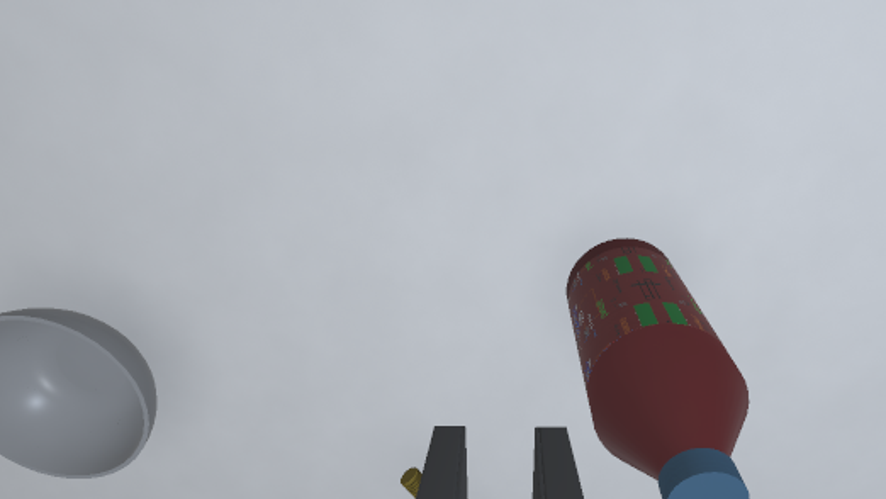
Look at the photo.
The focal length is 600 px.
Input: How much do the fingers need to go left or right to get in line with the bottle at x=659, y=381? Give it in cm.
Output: 6.5 centimeters to the right
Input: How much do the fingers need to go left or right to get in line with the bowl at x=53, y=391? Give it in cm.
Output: 31.1 centimeters to the left
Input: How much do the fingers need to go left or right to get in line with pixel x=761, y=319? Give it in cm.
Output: 17.0 centimeters to the right
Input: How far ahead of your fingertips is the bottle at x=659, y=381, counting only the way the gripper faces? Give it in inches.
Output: about 4.5 inches
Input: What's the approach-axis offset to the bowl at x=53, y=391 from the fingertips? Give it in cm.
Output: about 24.5 centimeters
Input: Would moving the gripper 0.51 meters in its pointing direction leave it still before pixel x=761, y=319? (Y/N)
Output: N
